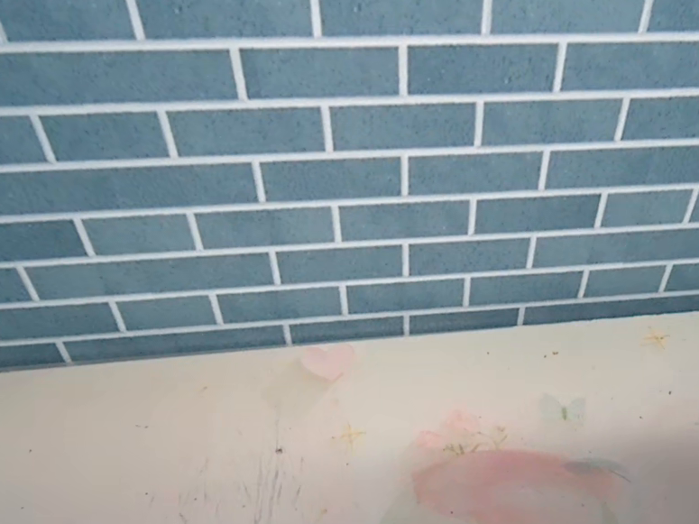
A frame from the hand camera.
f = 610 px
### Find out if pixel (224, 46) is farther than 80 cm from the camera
no

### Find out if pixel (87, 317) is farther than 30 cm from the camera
yes

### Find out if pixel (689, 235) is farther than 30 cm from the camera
yes

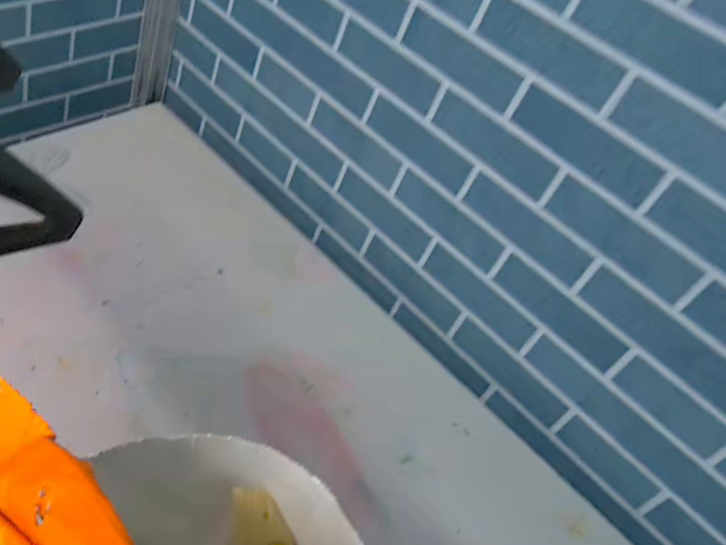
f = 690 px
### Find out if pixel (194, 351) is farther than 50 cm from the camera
yes

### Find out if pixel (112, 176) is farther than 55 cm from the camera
yes

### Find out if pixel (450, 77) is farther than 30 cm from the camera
yes

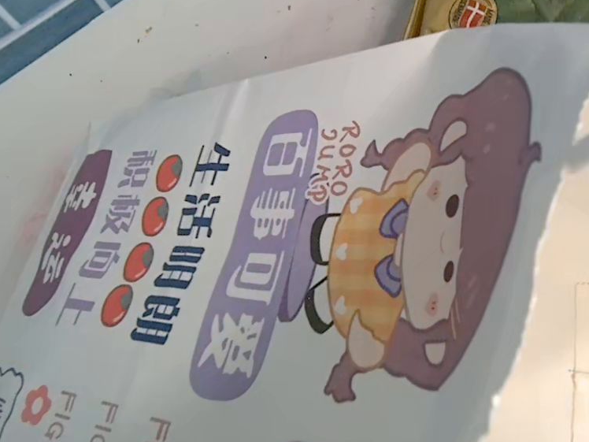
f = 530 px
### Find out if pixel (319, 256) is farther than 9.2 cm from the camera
yes

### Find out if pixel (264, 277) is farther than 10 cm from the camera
yes

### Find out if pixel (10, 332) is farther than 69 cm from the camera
no

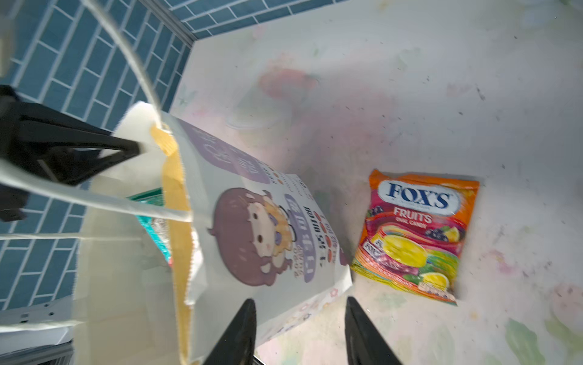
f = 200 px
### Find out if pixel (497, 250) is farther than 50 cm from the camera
no

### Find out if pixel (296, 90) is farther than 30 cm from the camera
yes

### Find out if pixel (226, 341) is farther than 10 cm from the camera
no

